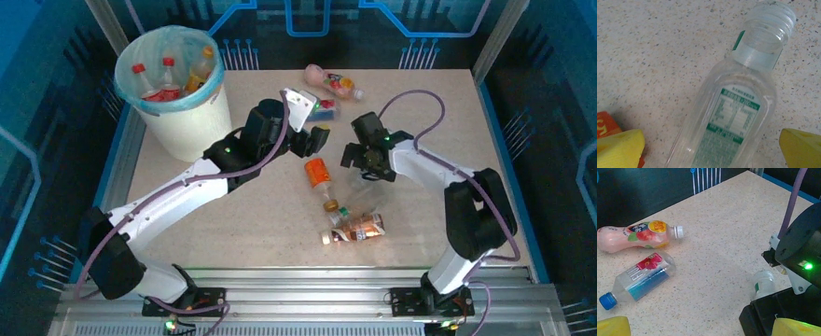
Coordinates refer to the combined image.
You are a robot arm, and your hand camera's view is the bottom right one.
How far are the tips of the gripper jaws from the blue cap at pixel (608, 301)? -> 33.6 centimeters
